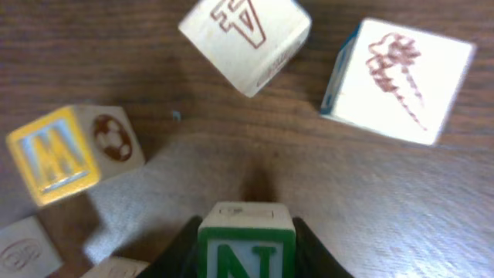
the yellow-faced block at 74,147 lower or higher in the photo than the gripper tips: higher
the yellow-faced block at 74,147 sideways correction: left by 6.1 cm
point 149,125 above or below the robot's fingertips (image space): above
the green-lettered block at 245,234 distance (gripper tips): 2.4 cm
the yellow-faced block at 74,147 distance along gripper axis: 0.8 cm
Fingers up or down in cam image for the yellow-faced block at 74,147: up
